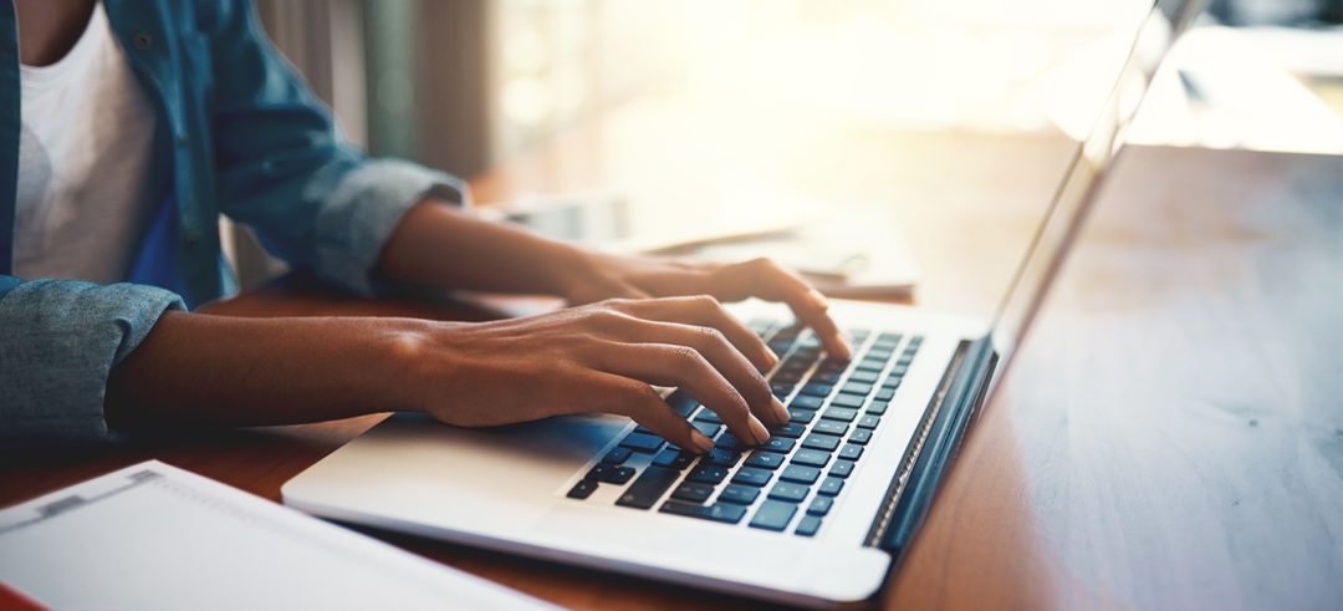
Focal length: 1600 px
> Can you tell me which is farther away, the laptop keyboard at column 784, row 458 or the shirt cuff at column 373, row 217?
For the laptop keyboard at column 784, row 458 versus the shirt cuff at column 373, row 217, the deeper object is the shirt cuff.
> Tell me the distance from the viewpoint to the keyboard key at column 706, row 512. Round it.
The camera sees the keyboard key at column 706, row 512 at a depth of 28 in.
